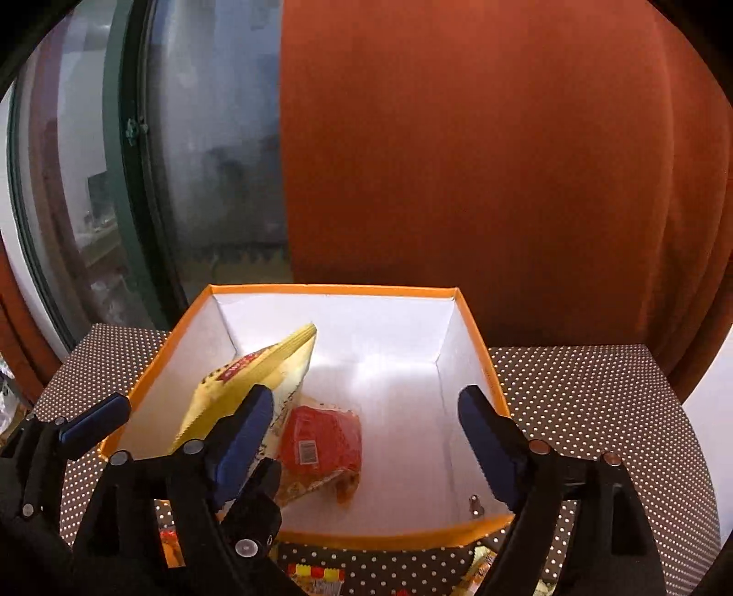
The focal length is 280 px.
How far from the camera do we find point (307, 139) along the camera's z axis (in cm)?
22.1

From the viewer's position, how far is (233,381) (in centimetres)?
15.4

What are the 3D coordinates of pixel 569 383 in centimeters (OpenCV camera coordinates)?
(28.3, 9.8, 30.2)

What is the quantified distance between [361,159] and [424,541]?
287 millimetres

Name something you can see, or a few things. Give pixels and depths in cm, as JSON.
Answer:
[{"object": "orange curtain", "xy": [458, 161], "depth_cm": 22.8}, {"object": "brown dotted tablecloth", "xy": [596, 404], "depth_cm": 26.7}]

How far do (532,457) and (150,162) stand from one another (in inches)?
26.22

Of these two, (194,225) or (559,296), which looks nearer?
(559,296)

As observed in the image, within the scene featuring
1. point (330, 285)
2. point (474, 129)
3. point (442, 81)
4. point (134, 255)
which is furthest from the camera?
point (134, 255)

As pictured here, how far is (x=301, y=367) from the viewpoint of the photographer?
0.561 feet

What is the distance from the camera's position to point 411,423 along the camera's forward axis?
270 mm

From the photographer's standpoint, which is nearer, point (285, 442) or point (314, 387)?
point (285, 442)

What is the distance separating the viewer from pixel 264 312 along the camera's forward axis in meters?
0.305

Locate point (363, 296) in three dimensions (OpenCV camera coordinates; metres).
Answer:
(0.000, -0.015, 0.285)

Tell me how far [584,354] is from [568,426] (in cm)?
15.6

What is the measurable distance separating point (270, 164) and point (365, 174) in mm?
260

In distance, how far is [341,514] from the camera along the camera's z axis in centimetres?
19.4

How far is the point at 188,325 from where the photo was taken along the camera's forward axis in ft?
0.805

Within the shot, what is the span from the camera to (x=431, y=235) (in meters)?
0.280
